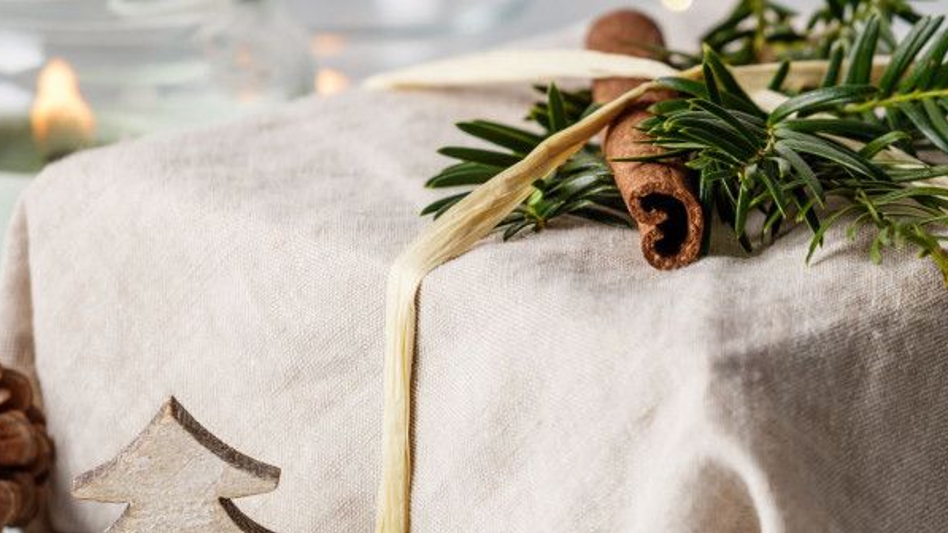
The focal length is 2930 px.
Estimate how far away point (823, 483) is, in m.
0.518
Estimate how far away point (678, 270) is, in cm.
55.0
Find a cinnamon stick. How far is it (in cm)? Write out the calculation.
Location: (623, 140)
Opposite edges: (610, 13), (677, 267)
Size in the image = √((677 − 610)² + (267 − 13)²) = 263 px
True size ≈ 5.0 cm
Distance from the camera = focal length × true size ÷ size in the image = 2930 × 5.0 ÷ 263 = 55.7 cm
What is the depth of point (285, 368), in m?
0.577
